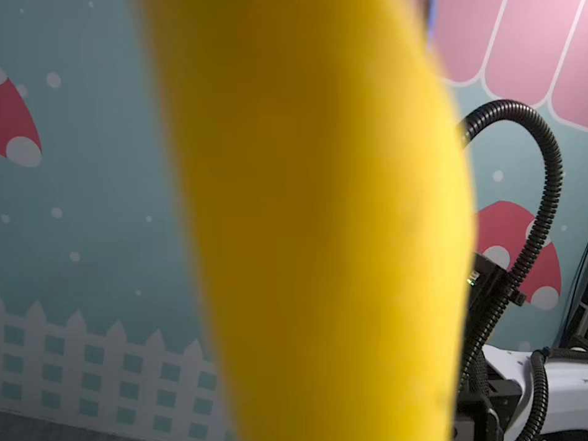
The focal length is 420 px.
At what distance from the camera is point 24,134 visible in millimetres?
669

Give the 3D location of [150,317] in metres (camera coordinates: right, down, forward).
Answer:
(-0.212, 0.142, 0.718)

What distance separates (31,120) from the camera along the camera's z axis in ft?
2.171

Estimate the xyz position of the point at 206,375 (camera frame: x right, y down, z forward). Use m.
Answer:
(-0.132, 0.238, 0.732)

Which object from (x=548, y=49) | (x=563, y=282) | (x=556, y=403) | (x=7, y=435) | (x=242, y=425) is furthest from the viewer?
(x=7, y=435)

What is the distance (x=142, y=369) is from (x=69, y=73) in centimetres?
42.9

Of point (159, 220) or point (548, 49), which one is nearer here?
point (548, 49)

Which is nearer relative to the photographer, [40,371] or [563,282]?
[563,282]

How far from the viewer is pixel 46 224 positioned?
0.702m

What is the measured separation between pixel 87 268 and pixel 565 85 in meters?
0.751

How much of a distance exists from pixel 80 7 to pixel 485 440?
0.662m

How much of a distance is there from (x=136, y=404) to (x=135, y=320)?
14.5 centimetres

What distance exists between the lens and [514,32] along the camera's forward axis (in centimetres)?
51.7

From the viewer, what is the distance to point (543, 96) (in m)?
0.532

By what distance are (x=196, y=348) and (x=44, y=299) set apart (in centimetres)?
23.6

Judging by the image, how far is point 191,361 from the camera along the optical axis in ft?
2.393

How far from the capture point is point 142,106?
2.069ft

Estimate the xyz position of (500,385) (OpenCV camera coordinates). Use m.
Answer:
(0.152, 0.113, 0.280)

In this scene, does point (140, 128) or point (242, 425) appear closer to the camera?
point (242, 425)

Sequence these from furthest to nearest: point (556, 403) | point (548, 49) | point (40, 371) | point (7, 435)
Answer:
point (40, 371) → point (7, 435) → point (548, 49) → point (556, 403)

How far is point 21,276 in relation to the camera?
732 millimetres

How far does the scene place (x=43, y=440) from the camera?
706 mm

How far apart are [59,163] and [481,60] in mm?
608
